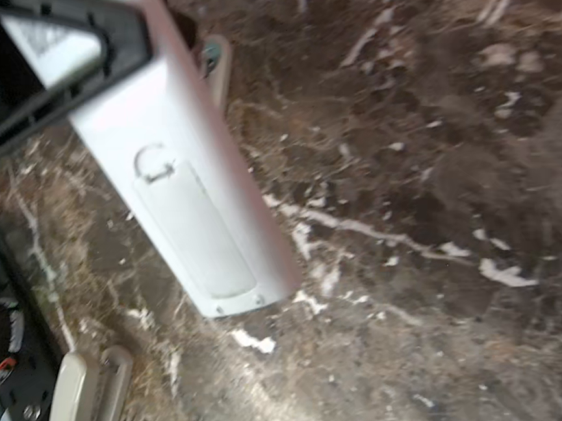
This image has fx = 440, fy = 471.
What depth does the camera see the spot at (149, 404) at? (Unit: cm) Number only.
30

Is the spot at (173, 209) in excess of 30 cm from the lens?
no

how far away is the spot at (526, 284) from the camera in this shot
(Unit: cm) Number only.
22

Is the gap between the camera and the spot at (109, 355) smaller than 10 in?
no

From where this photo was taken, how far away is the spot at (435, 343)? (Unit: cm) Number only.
23

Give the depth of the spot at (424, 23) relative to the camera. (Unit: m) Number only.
0.27

